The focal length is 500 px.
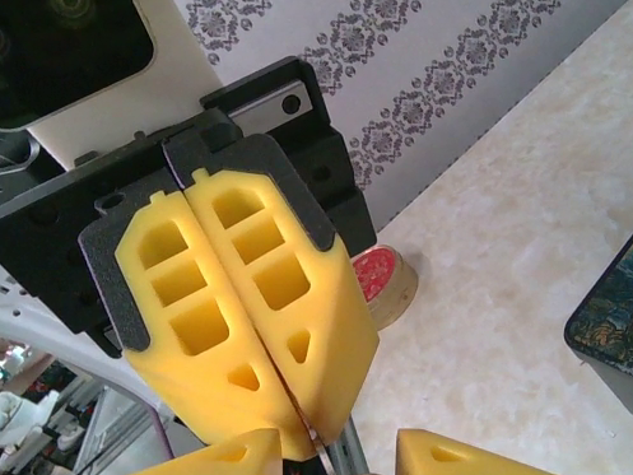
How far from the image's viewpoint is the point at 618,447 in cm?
29.5

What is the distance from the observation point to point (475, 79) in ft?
2.359

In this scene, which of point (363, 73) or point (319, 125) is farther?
point (363, 73)

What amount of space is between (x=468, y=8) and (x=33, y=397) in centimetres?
127.5

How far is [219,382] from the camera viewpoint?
9.3cm

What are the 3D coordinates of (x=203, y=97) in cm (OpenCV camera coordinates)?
(-3.3, -4.1, 15.1)

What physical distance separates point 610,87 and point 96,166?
1.916 feet

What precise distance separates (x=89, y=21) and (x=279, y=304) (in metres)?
0.073

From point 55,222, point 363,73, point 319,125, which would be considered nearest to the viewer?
point 55,222

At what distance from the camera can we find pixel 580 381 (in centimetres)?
34.3

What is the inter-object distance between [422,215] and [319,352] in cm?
57.9

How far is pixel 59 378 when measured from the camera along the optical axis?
128.4cm

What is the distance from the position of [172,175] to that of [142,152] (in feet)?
0.038

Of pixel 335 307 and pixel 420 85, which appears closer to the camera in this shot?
pixel 335 307

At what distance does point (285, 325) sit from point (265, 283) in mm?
12

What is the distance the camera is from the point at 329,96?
2.281 feet

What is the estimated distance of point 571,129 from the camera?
0.549 m

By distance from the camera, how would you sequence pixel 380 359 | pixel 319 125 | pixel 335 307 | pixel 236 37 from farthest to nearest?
pixel 236 37, pixel 380 359, pixel 319 125, pixel 335 307

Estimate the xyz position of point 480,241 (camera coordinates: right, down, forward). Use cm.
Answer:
(17.6, 0.4, 53.1)

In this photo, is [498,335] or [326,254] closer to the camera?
[326,254]

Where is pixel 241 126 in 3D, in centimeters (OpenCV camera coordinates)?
(-2.2, -3.3, 15.2)

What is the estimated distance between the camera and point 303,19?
2.151 ft

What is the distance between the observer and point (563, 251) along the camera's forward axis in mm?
437
